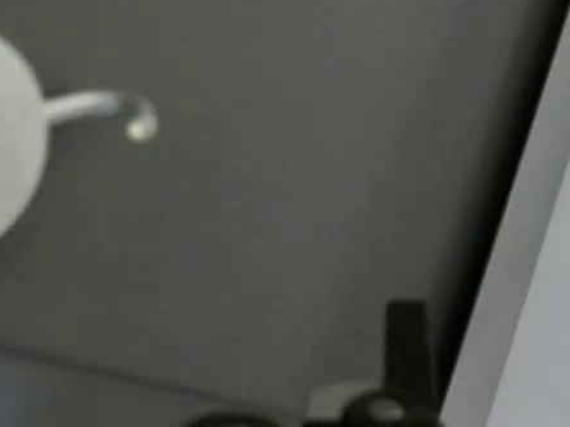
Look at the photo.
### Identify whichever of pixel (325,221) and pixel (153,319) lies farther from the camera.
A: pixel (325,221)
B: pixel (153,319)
A: pixel (325,221)

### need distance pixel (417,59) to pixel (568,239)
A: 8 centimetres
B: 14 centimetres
A: 8 centimetres

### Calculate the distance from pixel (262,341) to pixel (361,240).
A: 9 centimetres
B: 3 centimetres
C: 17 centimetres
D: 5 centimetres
D: 5 centimetres

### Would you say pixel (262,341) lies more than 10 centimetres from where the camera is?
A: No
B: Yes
B: Yes

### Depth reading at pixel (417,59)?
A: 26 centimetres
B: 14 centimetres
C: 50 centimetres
A: 26 centimetres

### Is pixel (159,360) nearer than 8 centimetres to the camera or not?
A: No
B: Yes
A: No

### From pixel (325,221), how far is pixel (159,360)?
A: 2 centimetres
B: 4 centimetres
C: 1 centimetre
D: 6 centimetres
D: 6 centimetres

